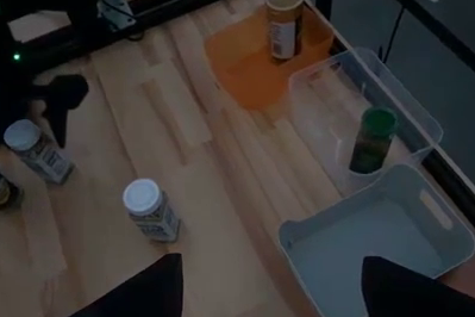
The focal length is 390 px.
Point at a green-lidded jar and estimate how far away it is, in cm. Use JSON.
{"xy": [377, 118], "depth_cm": 47.7}
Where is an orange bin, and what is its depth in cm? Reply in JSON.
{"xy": [251, 75], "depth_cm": 67.3}
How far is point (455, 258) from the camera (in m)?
0.464
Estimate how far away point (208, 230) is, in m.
0.555
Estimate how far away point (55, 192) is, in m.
0.607
